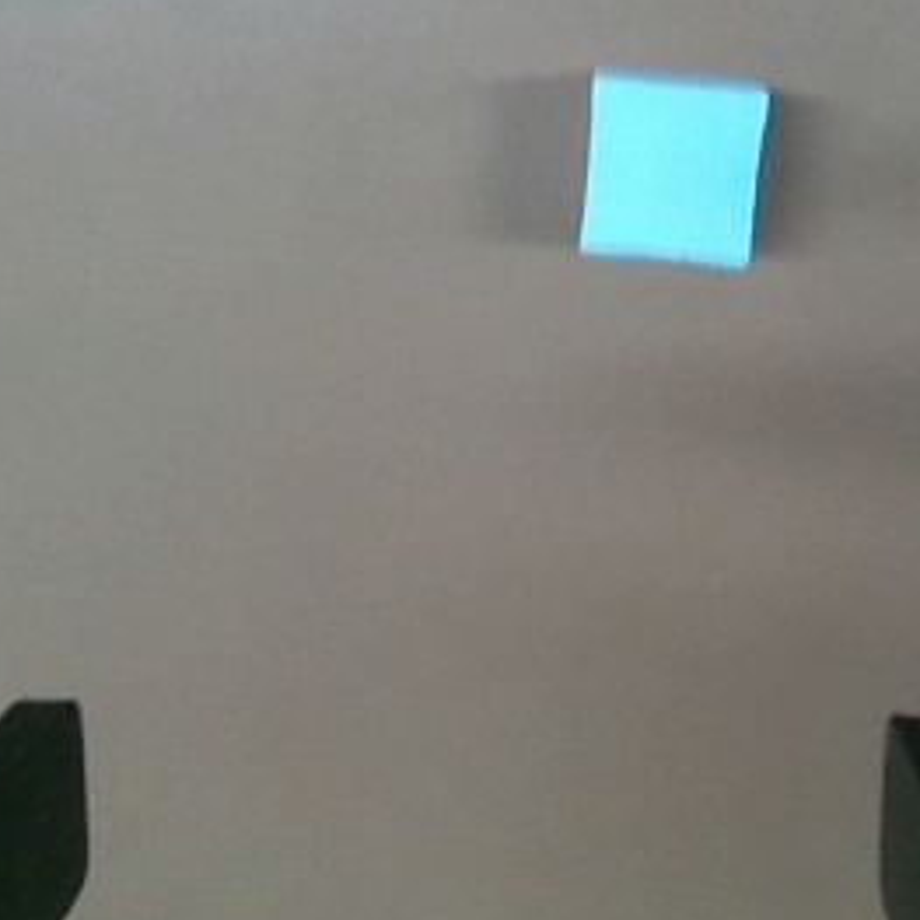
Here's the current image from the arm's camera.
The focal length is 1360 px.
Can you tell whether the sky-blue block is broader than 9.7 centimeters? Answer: no
